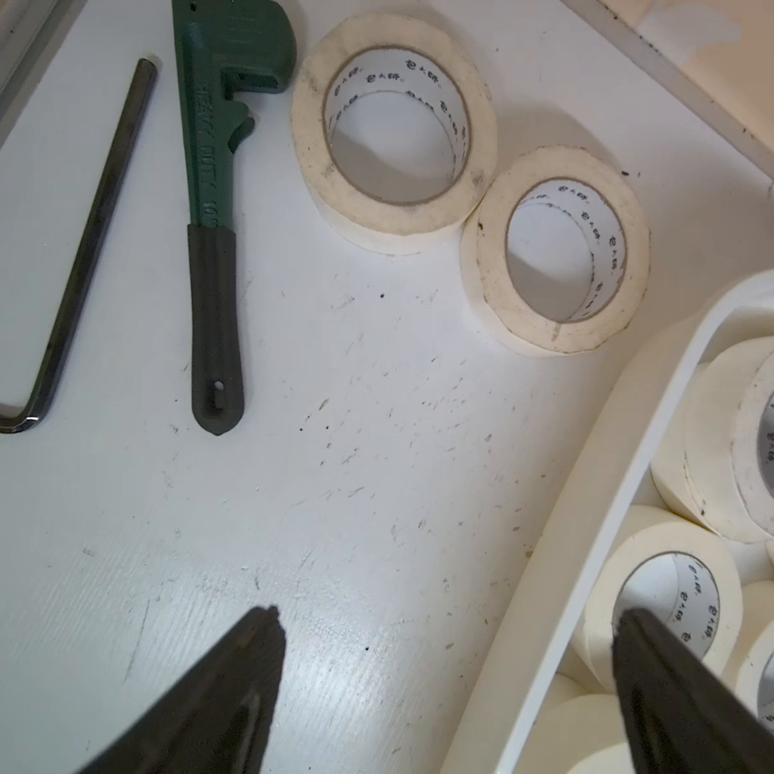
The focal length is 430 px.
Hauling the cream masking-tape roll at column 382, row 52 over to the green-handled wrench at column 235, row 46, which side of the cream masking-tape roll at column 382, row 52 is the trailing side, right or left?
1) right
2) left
1
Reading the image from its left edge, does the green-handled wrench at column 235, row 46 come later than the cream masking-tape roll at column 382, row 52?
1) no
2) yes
1
